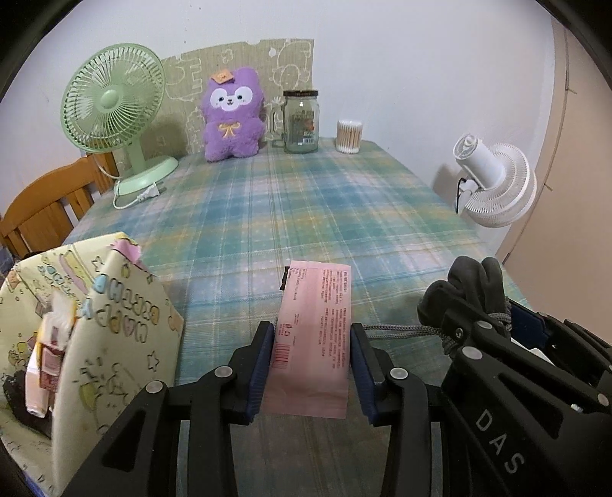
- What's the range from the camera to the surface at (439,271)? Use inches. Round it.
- 9 in
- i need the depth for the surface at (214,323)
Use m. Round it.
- 0.18 m
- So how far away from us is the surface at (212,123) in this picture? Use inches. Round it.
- 15 in
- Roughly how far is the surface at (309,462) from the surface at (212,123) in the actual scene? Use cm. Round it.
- 54 cm
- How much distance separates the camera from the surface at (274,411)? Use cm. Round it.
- 9 cm
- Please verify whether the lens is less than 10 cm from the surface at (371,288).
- No
